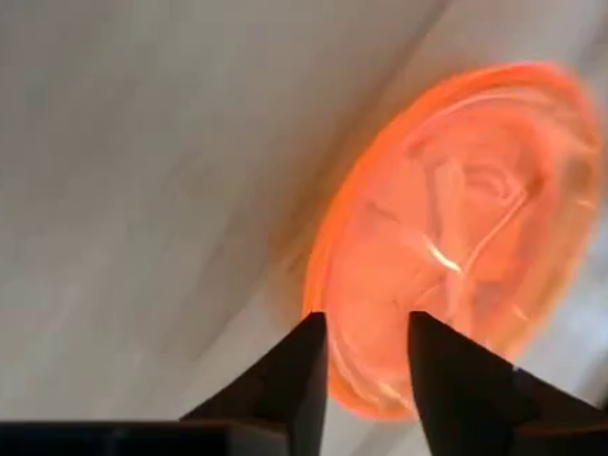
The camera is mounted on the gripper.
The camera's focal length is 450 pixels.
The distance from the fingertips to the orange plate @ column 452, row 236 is 3.6 in.
